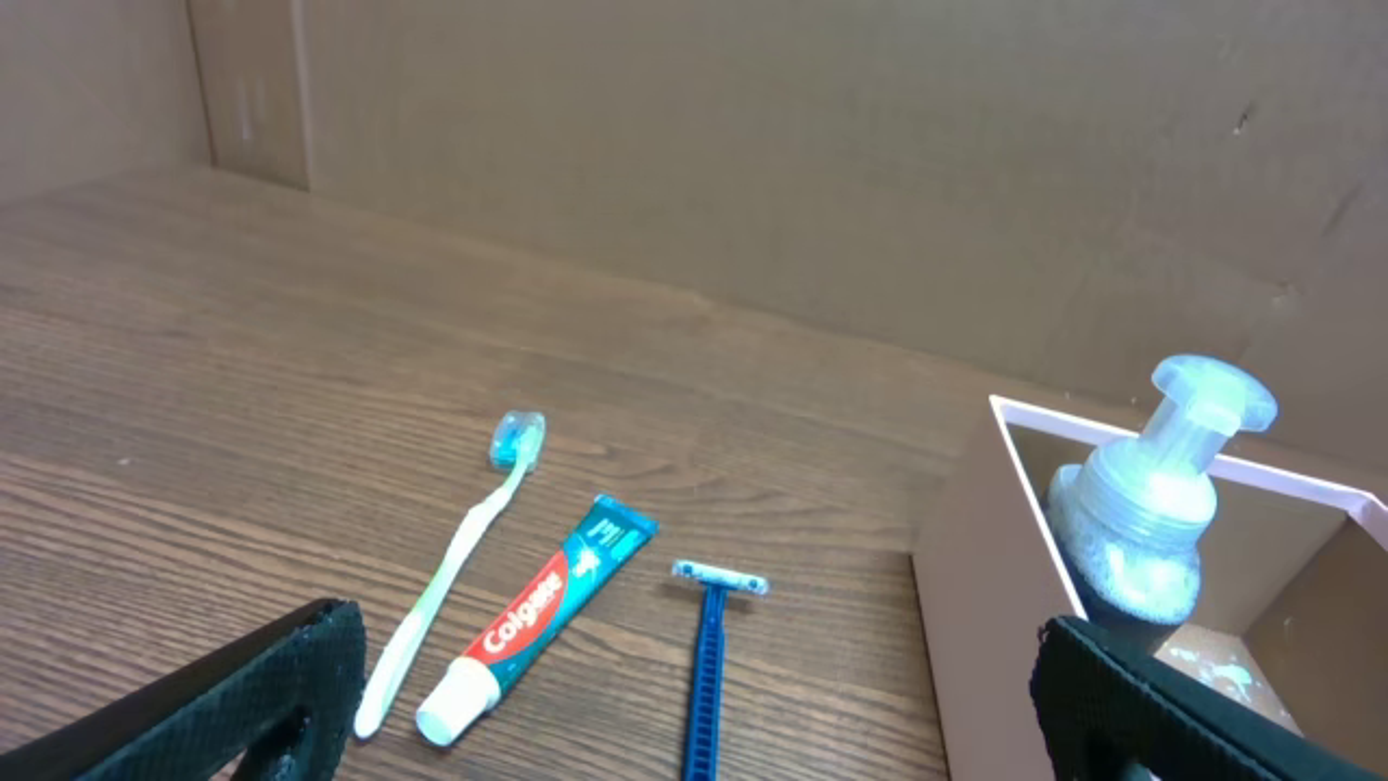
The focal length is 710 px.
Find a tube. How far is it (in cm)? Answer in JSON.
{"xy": [614, 530], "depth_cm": 33.8}
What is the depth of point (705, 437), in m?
0.44
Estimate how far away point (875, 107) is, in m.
0.53
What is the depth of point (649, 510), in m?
0.37
